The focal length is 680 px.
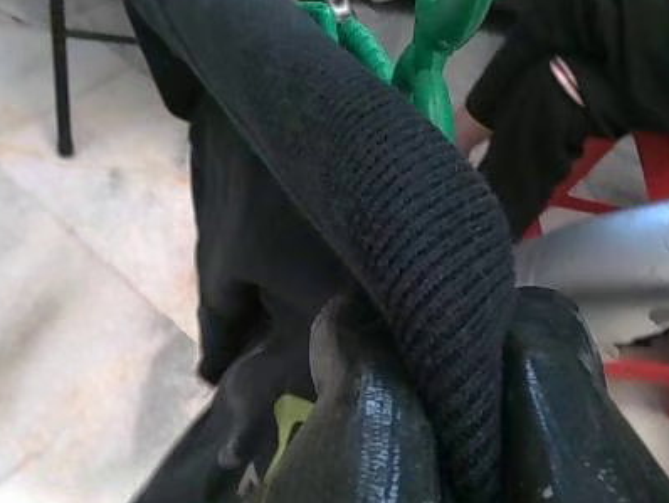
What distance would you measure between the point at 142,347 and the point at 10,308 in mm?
179

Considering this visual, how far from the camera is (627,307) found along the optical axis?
0.403 metres

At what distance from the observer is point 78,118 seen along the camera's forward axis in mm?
1138

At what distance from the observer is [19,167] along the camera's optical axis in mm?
1060

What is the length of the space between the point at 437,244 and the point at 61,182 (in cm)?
108.2

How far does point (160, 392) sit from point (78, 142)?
1.473ft

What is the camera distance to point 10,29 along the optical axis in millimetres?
1215

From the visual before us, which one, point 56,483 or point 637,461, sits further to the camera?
point 56,483

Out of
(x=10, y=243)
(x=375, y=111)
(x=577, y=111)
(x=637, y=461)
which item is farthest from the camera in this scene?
(x=10, y=243)

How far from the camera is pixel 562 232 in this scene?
46.0 cm

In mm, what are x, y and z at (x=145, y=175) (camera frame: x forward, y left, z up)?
(1099, 295, 118)

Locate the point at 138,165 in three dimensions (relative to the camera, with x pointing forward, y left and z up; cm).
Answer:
(110.7, 30.8, 13.4)

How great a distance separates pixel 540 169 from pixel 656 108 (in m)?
0.149

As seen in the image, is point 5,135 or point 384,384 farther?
point 5,135

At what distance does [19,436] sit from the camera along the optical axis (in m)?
0.837

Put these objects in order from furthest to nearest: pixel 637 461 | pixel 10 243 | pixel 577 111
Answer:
pixel 10 243, pixel 577 111, pixel 637 461

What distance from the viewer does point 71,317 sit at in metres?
0.940

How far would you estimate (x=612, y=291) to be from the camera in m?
0.409

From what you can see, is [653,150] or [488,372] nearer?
[488,372]

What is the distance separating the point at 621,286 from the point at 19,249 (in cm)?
84.8

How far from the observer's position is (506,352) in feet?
0.220

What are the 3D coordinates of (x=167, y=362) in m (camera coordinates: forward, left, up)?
(0.930, 0.226, -0.152)

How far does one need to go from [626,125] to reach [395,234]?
0.795 meters
